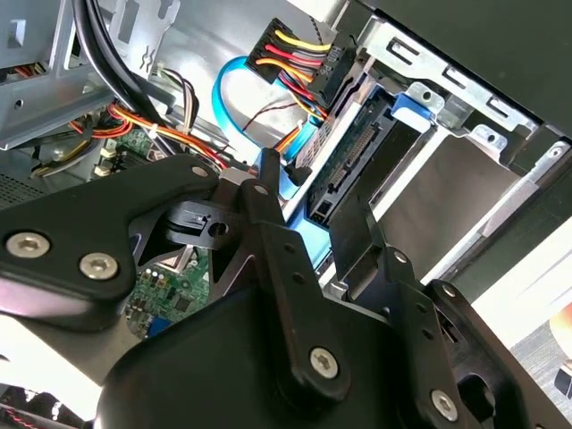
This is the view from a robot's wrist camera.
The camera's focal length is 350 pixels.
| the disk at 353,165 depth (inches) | 6.7 |
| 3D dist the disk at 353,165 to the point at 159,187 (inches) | 4.1 |
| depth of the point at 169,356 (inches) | 2.3 |
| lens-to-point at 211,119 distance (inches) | 12.6 |
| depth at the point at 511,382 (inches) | 3.4 |
